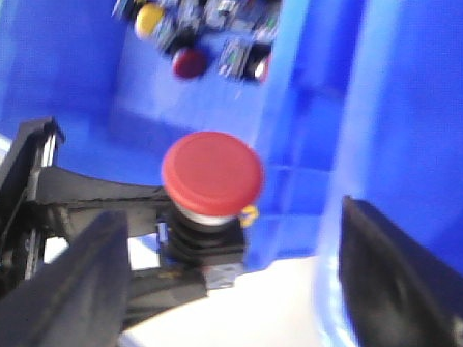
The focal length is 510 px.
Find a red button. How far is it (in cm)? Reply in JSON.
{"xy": [211, 171], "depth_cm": 18.8}
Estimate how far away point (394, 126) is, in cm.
21.3
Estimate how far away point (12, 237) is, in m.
0.210
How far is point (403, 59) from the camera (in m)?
0.210
